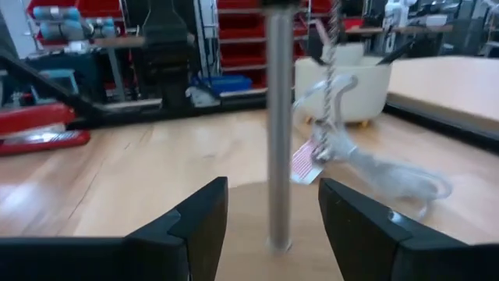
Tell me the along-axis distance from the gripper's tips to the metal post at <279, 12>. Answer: In the pointing direction, the distance still to close between the jaws and the metal post at <279, 12> is 0.7 centimeters.
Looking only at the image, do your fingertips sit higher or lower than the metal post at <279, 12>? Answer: In the image, the fingertips appear lower than the metal post at <279, 12>.
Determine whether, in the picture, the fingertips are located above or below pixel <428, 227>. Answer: In the picture, the fingertips are above pixel <428, 227>.
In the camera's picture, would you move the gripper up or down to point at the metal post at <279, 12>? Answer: In the camera picture, the jaws need to travel toward the metal post at <279, 12> by going up.
